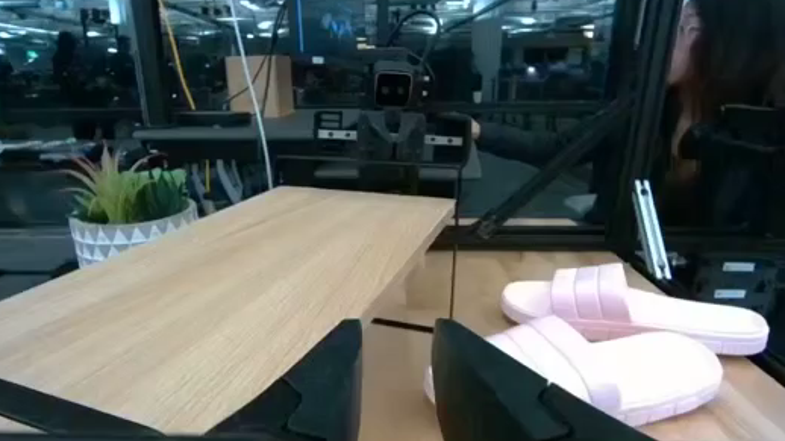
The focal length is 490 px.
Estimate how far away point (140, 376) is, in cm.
21.1
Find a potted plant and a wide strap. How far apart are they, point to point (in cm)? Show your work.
Potted plant: at (135, 205), depth ≈ 51.6 cm
Wide strap: at (590, 288), depth ≈ 51.2 cm
Gap across the image ≈ 48.5 cm
Depth gap = 51.6 - 51.2 = 0.4 cm
Distance = √(gap across the image² + depth gap²) = √(48.5² + 0.4²) = 48.5 cm
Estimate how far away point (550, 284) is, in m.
0.56
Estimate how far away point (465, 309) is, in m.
0.59
